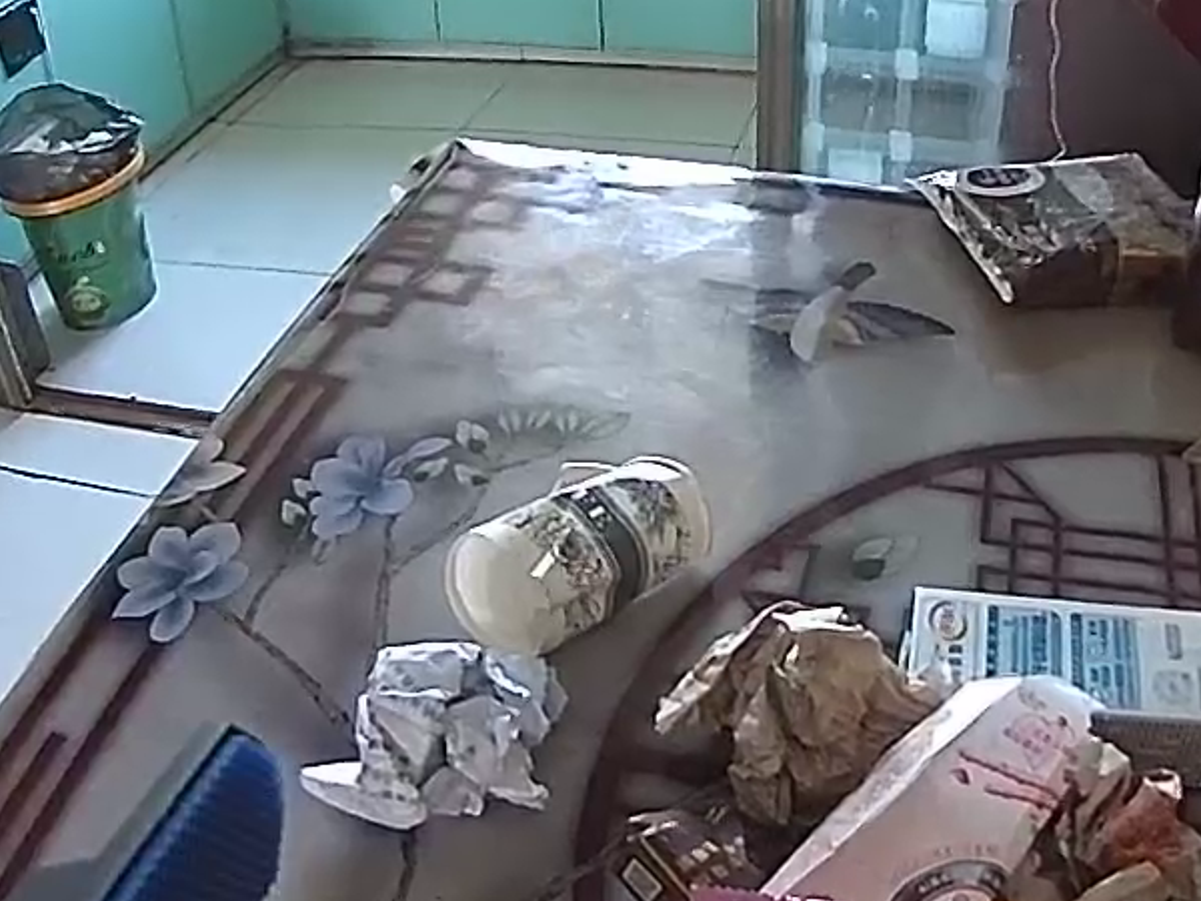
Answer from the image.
Viewed upside down, would the dark packet at pixel (1063, 227) look higher in the photo than the crumpled white paper ball? -> no
Does nudging the dark packet at pixel (1063, 227) on its left side, as the camera sees it, move it closer or farther, relative to the tipped white bottle at pixel (573, 547)? -> farther
Suppose you list the objects from nearest to farthest relative to the camera. Is the dark packet at pixel (1063, 227) listed earlier than the crumpled white paper ball? -> no
With y measured downward from the top of the image, whose center has the lower y number, the crumpled white paper ball or the tipped white bottle at pixel (573, 547)? -> the tipped white bottle
If crop_x is updated from the dark packet at pixel (1063, 227)'s center x to the crumpled white paper ball's center x, does the crop move toward the left or right? -> left
Subtracting the camera distance of the dark packet at pixel (1063, 227) from that of the tipped white bottle at pixel (573, 547), is the result positive or negative? -> negative
